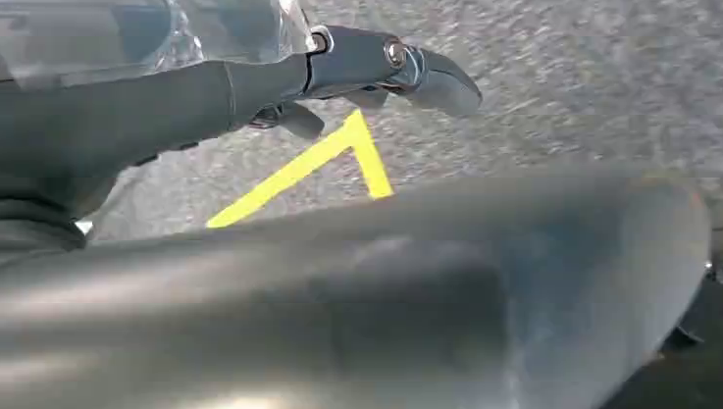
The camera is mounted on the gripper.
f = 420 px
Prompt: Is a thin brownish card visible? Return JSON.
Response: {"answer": false}

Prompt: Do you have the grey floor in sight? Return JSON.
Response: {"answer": true}

